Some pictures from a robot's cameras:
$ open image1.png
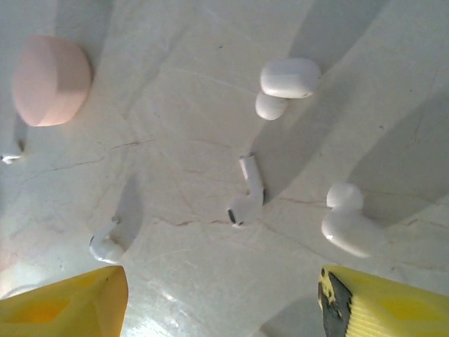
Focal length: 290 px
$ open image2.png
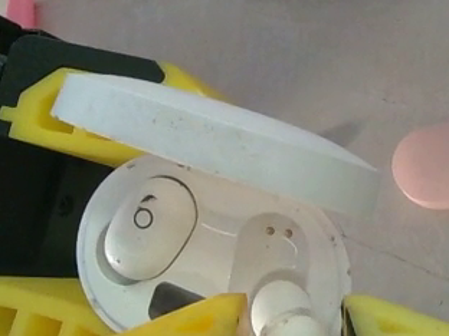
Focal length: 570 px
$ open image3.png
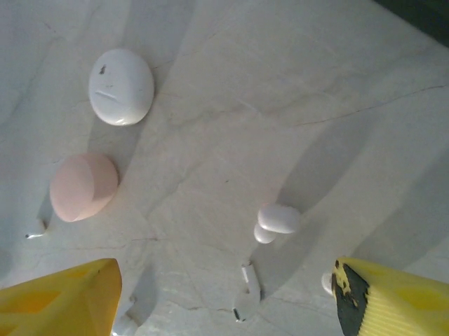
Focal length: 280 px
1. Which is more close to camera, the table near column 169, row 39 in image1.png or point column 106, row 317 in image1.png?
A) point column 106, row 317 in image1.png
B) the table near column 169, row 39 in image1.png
A
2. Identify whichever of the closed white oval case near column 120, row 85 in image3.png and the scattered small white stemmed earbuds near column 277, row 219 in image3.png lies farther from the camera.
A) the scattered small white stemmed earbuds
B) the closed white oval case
B
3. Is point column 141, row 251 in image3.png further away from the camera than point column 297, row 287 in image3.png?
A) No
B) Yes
B
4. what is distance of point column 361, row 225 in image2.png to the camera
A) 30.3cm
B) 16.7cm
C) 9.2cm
A
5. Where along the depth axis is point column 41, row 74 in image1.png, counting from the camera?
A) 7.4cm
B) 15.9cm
B
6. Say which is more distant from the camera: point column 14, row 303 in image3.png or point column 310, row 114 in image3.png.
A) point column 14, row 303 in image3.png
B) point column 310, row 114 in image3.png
B
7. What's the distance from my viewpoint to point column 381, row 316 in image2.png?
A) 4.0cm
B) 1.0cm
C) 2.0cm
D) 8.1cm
D
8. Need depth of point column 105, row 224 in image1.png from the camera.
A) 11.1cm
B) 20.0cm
B
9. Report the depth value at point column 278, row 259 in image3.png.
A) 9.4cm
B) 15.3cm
B
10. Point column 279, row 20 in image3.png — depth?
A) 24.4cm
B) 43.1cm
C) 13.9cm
C
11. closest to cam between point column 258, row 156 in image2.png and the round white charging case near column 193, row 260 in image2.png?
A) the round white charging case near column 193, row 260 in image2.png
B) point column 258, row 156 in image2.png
B
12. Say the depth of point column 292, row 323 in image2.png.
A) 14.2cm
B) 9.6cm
B
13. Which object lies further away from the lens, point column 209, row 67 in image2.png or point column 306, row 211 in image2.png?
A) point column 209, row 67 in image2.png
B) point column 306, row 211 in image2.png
A
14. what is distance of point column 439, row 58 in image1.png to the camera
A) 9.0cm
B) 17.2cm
A
